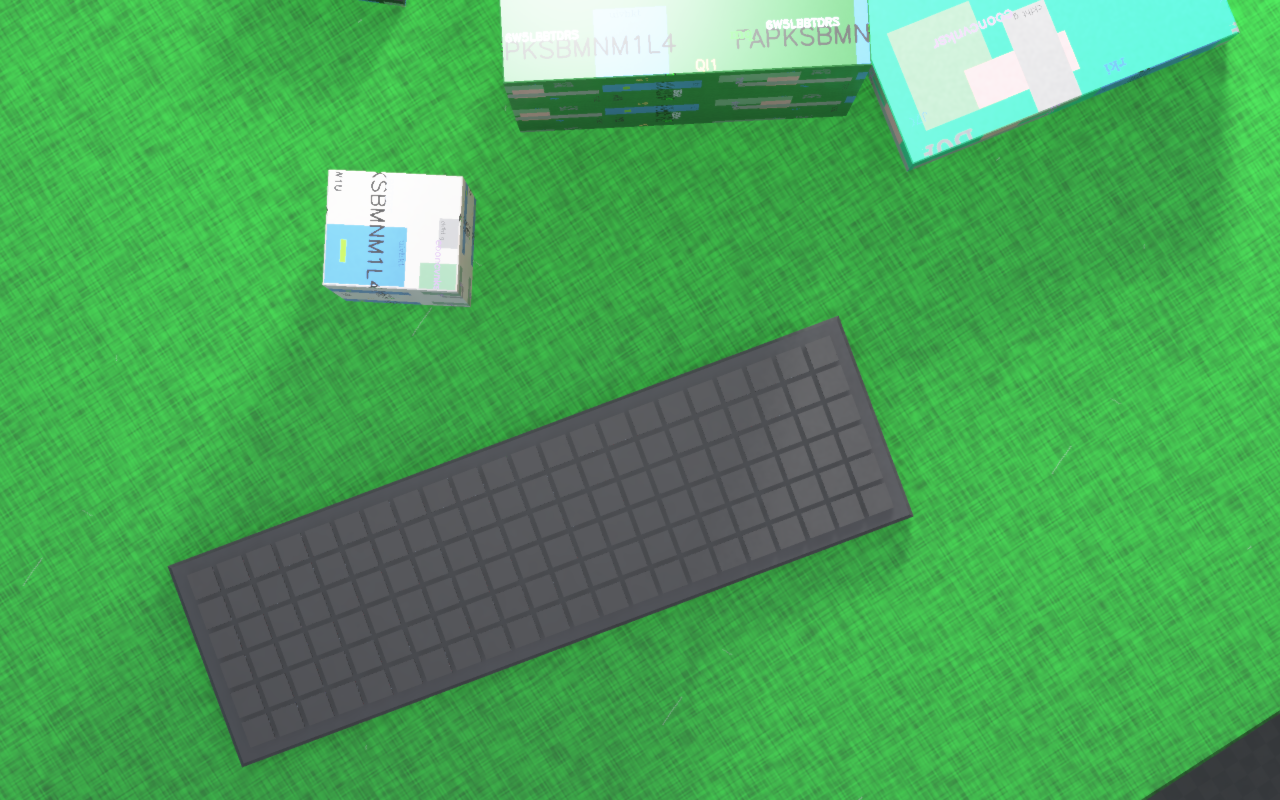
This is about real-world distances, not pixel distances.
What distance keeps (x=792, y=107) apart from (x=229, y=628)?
1.519 ft

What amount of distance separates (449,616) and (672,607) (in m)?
0.136

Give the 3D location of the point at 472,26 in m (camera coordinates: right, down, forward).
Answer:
(-0.102, -0.228, 2.666)

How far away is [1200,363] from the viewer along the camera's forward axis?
266.0cm

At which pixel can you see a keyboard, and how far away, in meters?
(540, 541), 2.644 meters

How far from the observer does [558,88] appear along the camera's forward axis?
239.8cm

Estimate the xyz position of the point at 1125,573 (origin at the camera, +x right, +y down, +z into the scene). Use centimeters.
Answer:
(29.5, 10.5, 265.7)

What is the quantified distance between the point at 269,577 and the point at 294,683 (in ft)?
0.216

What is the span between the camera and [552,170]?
8.739 ft

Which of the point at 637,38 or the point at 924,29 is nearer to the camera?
the point at 637,38

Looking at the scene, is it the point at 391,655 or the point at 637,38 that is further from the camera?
the point at 391,655

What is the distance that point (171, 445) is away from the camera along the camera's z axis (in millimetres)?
2660

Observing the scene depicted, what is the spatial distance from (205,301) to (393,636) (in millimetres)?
235

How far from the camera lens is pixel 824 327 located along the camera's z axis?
8.684ft

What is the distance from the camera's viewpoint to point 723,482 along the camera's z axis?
264.2 centimetres

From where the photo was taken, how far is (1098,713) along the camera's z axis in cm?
265.5

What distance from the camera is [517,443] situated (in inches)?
104.16
